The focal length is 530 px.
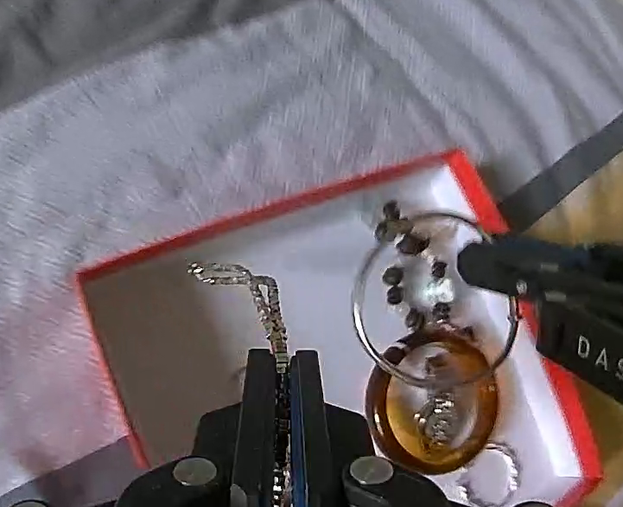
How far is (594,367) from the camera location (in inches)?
4.77

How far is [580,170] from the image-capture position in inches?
13.36

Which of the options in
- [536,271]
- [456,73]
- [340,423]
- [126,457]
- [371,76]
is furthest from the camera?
[456,73]

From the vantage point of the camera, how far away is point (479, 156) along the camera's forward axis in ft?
1.063

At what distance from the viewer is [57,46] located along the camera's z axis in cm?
27.2

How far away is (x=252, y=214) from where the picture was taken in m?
0.232

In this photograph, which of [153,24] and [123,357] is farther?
[153,24]

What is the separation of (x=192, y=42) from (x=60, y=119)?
0.301 ft

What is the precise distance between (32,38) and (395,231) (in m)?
0.242

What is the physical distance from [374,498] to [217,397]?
0.555 ft

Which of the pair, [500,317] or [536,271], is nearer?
[536,271]

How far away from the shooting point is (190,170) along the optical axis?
0.267m

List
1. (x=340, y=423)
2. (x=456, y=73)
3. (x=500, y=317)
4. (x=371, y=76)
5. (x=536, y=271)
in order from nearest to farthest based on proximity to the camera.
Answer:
1. (x=340, y=423)
2. (x=536, y=271)
3. (x=500, y=317)
4. (x=371, y=76)
5. (x=456, y=73)

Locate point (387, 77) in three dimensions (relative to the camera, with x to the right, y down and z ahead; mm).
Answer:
(49, -111, 325)

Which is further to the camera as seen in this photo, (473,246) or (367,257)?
(367,257)

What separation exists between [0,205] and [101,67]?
0.098 meters

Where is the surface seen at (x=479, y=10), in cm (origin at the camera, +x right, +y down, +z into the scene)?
(13.5, -18.9, 37.5)

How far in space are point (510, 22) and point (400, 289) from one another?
25.8 cm

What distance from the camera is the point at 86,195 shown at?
0.248m

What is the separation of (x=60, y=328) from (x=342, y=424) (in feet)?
0.566

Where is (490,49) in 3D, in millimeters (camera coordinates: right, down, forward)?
(136, -150, 363)

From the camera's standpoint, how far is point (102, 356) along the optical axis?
0.192 metres

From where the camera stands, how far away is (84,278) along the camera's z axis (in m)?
0.207
